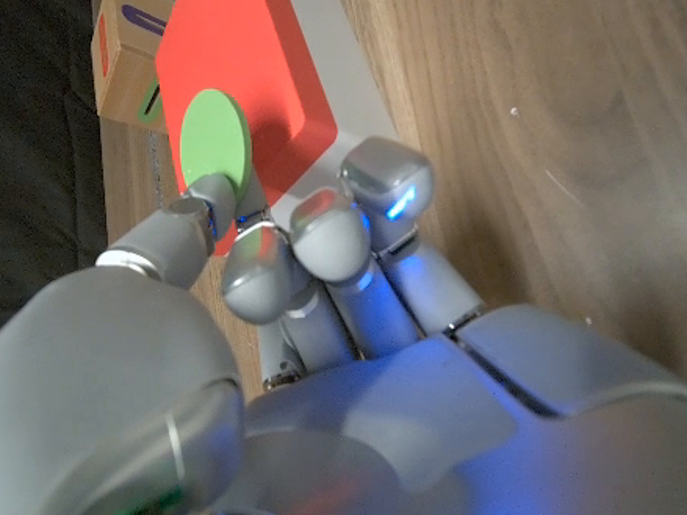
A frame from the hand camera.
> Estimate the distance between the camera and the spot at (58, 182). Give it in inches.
22.6 inches
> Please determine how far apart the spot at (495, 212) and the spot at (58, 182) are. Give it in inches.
28.5 inches
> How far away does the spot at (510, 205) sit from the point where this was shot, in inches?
6.7 inches
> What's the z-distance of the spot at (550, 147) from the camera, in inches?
6.4 inches
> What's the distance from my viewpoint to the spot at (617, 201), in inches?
5.8 inches
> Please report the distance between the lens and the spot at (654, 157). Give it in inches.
5.6 inches
